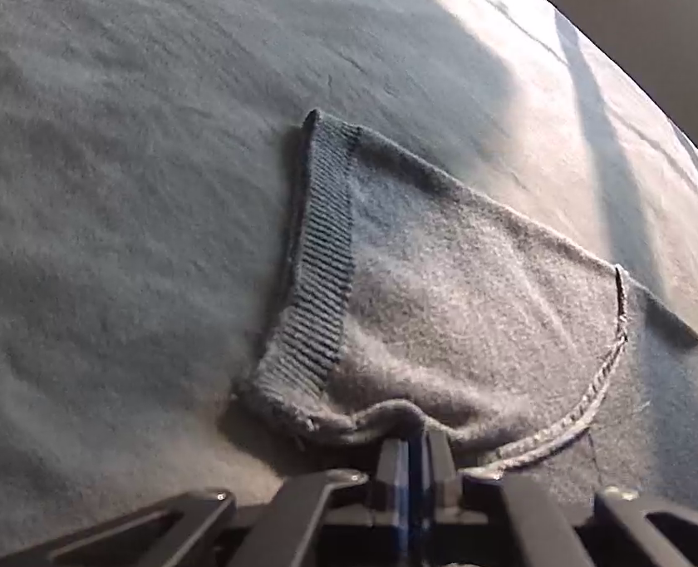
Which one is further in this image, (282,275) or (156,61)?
(156,61)

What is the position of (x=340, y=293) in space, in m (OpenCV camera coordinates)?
(-0.003, 0.003, 0.186)

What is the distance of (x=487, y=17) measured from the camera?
648mm

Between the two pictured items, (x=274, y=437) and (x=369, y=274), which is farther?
(x=369, y=274)

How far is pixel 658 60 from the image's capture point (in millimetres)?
2025

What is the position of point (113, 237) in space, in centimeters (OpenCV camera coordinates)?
(-6.0, -1.2, 15.0)

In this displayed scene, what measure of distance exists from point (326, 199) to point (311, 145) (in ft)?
0.086

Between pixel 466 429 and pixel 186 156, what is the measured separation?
11.8cm

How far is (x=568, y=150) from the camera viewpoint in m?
0.467

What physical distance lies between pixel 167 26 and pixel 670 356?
0.987ft

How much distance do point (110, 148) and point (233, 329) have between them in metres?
0.066

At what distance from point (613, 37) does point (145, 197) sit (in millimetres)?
2349

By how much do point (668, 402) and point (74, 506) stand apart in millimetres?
266

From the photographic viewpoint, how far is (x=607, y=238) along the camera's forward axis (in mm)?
384

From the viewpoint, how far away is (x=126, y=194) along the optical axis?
6.33 inches

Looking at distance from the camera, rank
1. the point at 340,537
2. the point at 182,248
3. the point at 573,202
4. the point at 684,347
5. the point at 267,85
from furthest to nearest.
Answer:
the point at 573,202, the point at 684,347, the point at 267,85, the point at 182,248, the point at 340,537

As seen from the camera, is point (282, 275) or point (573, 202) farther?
point (573, 202)

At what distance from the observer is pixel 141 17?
22.3 cm

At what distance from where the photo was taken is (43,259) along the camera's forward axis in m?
0.132

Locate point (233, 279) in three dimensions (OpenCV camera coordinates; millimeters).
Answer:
(-31, -1, 166)

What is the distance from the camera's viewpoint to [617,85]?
3.147ft

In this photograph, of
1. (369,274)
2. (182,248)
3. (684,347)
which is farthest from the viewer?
(684,347)

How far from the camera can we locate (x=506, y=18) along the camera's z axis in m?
0.731
